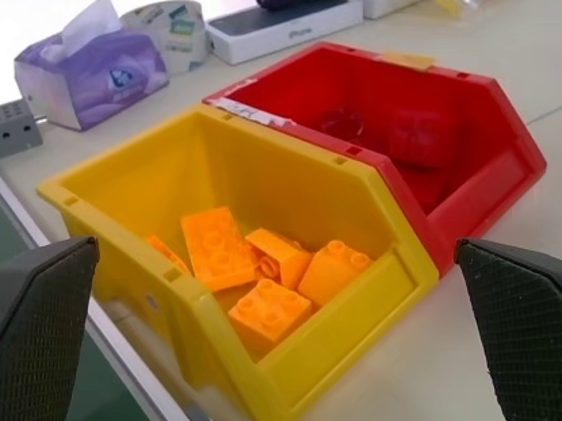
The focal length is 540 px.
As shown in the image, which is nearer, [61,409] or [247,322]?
[61,409]

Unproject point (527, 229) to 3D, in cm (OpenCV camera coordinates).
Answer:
(14.6, 1.1, 33.1)

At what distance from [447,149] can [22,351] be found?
0.33 meters

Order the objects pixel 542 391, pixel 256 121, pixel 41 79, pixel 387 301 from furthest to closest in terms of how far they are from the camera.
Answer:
pixel 41 79 > pixel 256 121 > pixel 387 301 > pixel 542 391

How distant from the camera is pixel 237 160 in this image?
0.33 metres

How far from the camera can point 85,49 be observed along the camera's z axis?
522 millimetres

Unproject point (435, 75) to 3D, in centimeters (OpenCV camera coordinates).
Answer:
(9.6, -8.5, 34.6)

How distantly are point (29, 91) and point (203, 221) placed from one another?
0.31 meters

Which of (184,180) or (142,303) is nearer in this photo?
(142,303)

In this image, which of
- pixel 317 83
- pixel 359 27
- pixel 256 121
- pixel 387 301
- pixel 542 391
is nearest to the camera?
pixel 542 391

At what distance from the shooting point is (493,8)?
25.53 inches

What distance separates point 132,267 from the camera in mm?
245

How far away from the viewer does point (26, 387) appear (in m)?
0.07

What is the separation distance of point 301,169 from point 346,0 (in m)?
0.44

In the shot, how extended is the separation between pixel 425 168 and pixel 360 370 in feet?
0.55

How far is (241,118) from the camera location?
0.33 m

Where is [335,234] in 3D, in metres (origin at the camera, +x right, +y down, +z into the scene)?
(0.029, 0.013, 0.297)

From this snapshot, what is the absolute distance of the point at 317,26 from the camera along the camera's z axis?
63.8 cm

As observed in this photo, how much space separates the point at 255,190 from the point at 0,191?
0.15 m

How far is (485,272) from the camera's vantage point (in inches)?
3.84

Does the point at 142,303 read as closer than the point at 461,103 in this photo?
Yes

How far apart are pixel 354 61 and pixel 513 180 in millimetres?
138

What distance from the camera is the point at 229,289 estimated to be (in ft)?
0.97
